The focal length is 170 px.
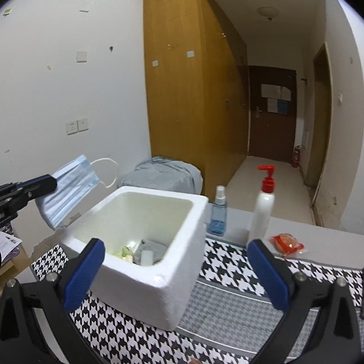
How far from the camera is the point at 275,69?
2625mm

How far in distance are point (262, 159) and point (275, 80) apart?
5.908 feet

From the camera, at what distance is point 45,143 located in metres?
0.796

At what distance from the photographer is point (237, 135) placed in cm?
254.3

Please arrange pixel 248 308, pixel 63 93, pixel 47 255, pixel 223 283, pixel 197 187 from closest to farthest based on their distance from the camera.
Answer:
pixel 248 308 < pixel 223 283 < pixel 47 255 < pixel 63 93 < pixel 197 187

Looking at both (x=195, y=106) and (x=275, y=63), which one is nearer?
(x=195, y=106)

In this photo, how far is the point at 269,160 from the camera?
343.5 cm

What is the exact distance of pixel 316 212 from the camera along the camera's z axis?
4.896 feet

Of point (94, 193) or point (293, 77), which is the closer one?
point (94, 193)

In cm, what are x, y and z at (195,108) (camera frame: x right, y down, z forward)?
(11.1, -61.5, 132.9)

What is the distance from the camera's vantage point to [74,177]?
184 mm

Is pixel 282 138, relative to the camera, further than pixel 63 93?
Yes

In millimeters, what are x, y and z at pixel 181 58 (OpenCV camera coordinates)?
(7, -1049, 1185)

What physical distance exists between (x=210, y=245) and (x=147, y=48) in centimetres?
174.4

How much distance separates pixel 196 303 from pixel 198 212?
17.4cm

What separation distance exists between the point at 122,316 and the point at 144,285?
0.177 meters

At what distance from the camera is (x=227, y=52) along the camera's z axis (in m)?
1.653

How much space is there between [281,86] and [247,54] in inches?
39.83

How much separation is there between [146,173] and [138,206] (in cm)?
115.7

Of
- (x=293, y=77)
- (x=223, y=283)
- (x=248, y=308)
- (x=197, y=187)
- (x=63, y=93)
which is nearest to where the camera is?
(x=248, y=308)

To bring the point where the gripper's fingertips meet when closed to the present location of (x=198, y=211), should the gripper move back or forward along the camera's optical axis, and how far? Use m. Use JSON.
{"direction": "forward", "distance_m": 0.115}

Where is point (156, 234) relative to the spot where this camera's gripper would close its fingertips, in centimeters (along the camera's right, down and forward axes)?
(-4.7, 6.2, 20.1)

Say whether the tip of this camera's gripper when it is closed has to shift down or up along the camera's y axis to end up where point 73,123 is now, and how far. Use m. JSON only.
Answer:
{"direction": "up", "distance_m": 0.447}

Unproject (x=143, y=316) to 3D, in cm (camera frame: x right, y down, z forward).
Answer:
(-5.5, 19.9, 19.1)

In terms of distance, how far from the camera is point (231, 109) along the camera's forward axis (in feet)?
6.663

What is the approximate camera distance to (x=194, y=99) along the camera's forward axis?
51.07 inches

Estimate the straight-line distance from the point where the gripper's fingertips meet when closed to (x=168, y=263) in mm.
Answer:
50
